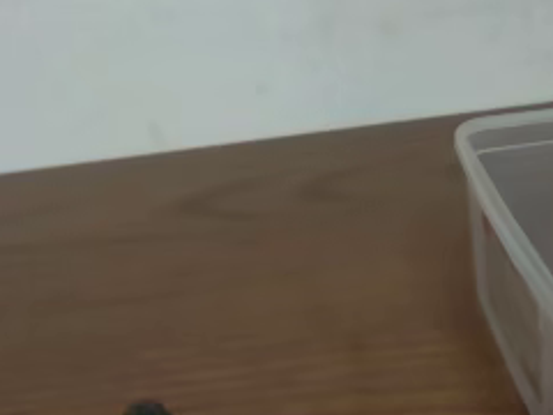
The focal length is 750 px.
Operator: From the camera, how far is the surface at <215, 261>?
A. 29.8 inches
B. 48.0 inches
C. 18.6 inches
D. 11.5 inches
Robot: C
Operator: Depth estimate for the surface at <134, 289>, please.
A. 17.9 inches
B. 32.1 inches
Robot: A
Operator: The surface at <549, 114> is how far from the surface at <496, 47>?
A. 19.1 inches
B. 9.4 inches
C. 4.6 inches
D. 2.3 inches
Robot: B
Operator: Going by depth from the camera, is the surface at <67, 111> the nearer one relative to the surface at <173, 353>?
A. Yes
B. No
Robot: B
Operator: Out of the surface at <549, 114> and the surface at <429, 26>, which is closer in?
A. the surface at <429, 26>
B. the surface at <549, 114>
Robot: B
